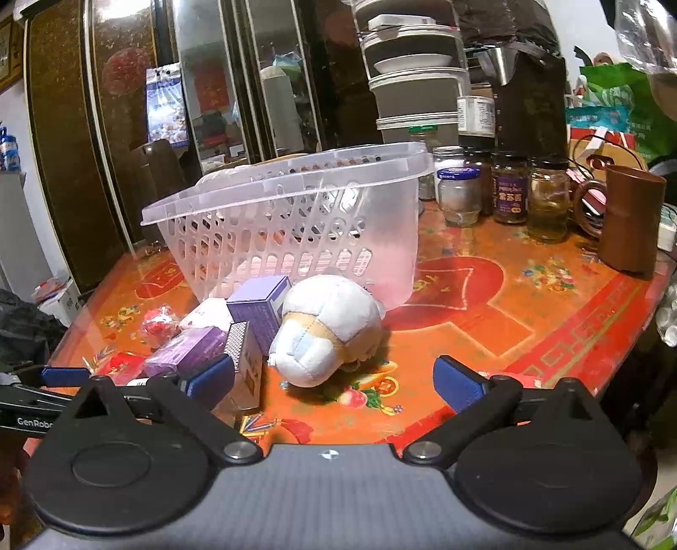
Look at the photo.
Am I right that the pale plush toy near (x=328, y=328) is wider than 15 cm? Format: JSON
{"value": false}

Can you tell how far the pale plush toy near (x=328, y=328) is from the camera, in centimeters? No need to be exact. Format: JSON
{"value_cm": 19}

